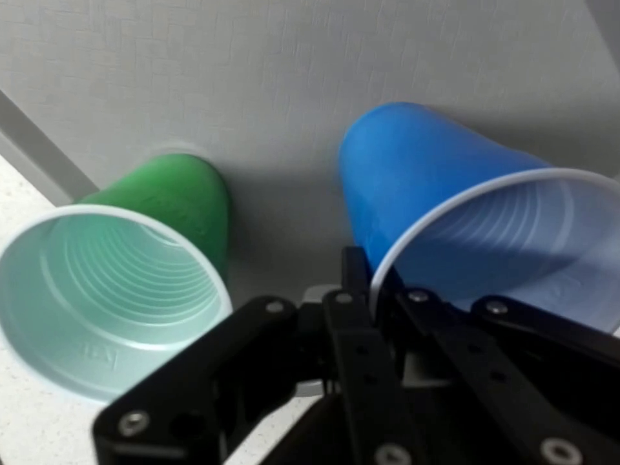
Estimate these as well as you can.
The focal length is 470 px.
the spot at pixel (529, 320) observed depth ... 11.9 centimetres
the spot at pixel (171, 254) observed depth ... 27.2 centimetres
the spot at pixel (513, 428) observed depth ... 7.7 centimetres
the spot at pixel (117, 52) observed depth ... 24.0 centimetres
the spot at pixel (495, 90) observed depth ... 26.0 centimetres
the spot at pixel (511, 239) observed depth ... 19.6 centimetres
